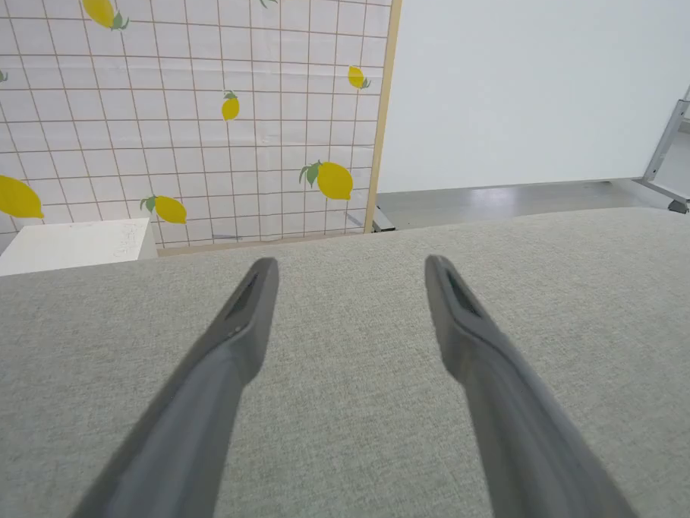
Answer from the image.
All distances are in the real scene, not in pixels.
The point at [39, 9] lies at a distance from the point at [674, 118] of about 173.1 centimeters.
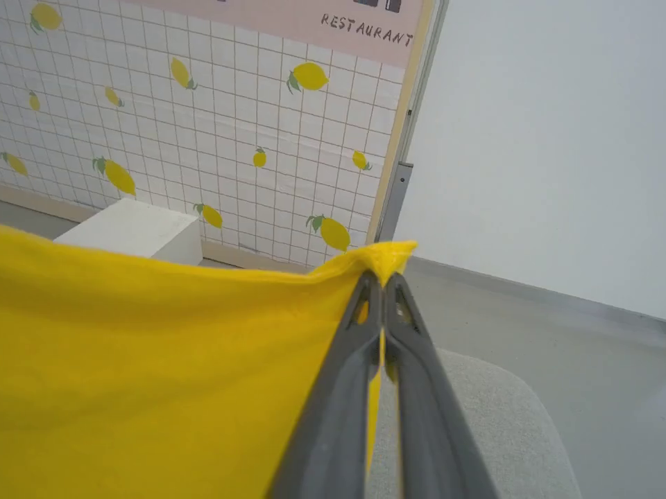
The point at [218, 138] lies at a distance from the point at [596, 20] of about 86.3 centimeters.
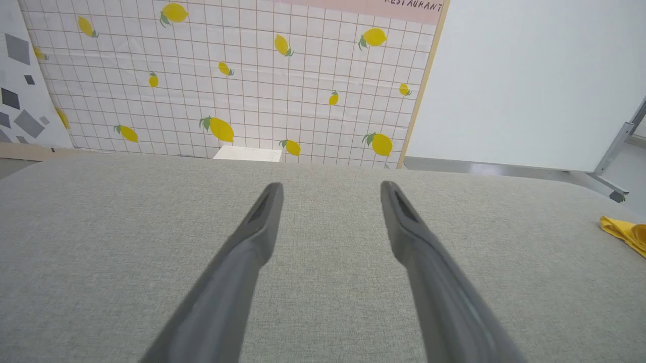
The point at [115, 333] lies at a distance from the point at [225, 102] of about 78.4 centimeters.
